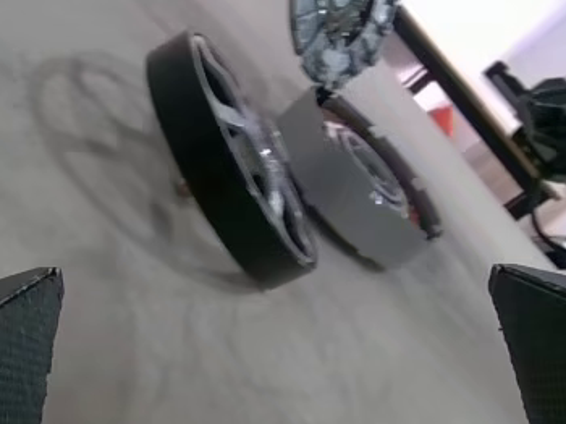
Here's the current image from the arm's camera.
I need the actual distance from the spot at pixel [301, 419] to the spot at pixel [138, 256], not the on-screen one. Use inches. 2.7 inches
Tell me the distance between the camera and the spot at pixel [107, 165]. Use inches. 7.6 inches
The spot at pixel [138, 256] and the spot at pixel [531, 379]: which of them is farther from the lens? The spot at pixel [138, 256]
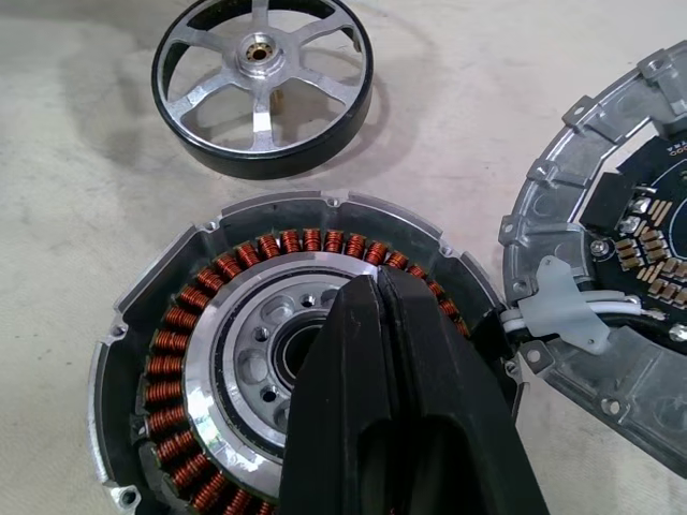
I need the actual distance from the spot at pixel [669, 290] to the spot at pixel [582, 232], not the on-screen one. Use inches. 0.8 inches
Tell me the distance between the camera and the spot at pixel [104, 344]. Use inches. 3.8 inches
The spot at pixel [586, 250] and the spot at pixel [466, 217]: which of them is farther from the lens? The spot at pixel [466, 217]
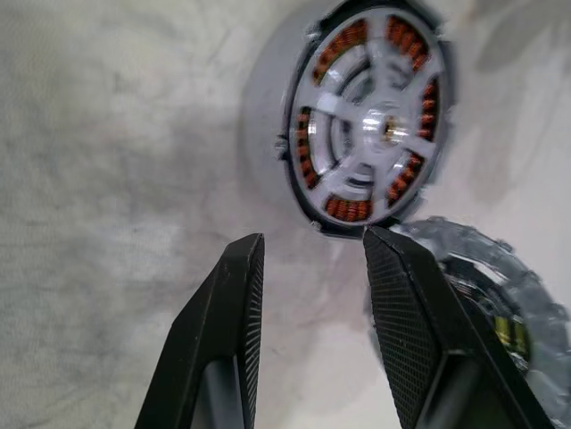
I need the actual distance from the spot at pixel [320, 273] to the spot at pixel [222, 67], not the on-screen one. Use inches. 4.4 inches
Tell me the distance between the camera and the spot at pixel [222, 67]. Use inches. 4.9 inches
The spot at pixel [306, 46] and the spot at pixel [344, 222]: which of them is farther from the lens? The spot at pixel [344, 222]
